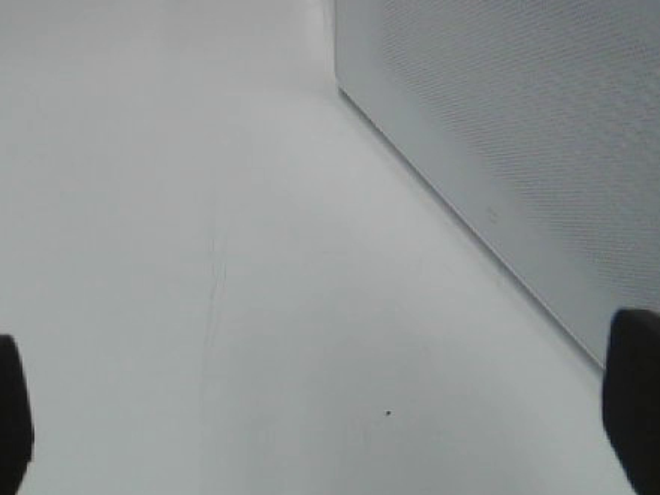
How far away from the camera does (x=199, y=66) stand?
1.884ft

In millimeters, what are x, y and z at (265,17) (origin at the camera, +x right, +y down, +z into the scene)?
(-54, -195, 612)

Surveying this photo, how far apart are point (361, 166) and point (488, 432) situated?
0.651 ft

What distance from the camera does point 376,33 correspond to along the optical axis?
0.458 metres

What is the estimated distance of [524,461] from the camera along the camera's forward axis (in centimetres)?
38.2

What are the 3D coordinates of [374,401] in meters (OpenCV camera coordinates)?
(0.024, 0.082, 0.402)

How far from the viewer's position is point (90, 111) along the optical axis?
545 mm

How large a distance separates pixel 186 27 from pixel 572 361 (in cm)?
40.1

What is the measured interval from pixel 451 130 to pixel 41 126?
0.303 m

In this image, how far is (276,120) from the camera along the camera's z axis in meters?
0.535

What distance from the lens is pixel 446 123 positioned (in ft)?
1.414

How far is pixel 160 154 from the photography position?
51.6cm

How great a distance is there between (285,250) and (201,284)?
56 millimetres

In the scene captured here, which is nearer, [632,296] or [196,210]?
[632,296]

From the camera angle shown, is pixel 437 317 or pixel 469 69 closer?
pixel 469 69

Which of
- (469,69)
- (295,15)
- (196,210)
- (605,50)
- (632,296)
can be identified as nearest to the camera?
(605,50)

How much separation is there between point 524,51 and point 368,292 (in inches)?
6.68

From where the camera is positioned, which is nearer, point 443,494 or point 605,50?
point 605,50

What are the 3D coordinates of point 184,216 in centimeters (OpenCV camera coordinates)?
(-9.5, -2.1, 48.2)

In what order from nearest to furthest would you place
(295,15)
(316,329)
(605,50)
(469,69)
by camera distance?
1. (605,50)
2. (469,69)
3. (316,329)
4. (295,15)

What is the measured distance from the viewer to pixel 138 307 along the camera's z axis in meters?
0.440

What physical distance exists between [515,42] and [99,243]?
0.923 feet

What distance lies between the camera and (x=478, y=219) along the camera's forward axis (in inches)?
17.76
